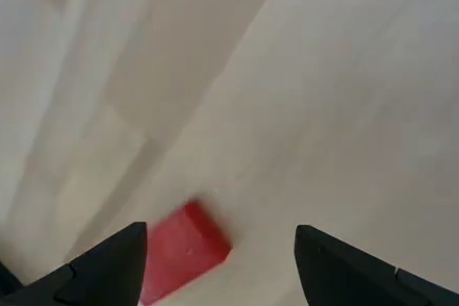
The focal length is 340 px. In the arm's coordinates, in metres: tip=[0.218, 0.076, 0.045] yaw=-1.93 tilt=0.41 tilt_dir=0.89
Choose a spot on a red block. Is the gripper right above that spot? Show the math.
Red block: at (188, 245)
Going straight down, the gripper lands at: (256, 192)
Gap right in the picture: about -0.030 m
Gap up in the picture: about -0.026 m
Picture right, in the arm's axes = (cos(yaw), sin(yaw)) = (cos(-1.93), sin(-1.93)) = (-0.352, -0.936)
Picture up, in the arm's axes = (-sin(yaw), cos(yaw)) = (0.936, -0.352)
Move = gap right * picture right + gap up * picture up = -0.030 * (-0.352, -0.936) + (-0.026) * (0.936, -0.352) = (-0.014, 0.037) m
Target = tip + move = (0.218, 0.076) + (-0.014, 0.037) = (0.204, 0.113) m
Distance to move = sqrt((-0.014)^2 + 0.037^2) = 0.040 m
Lined up (within 0.02 m)? 0.040 >= 0.02, so no
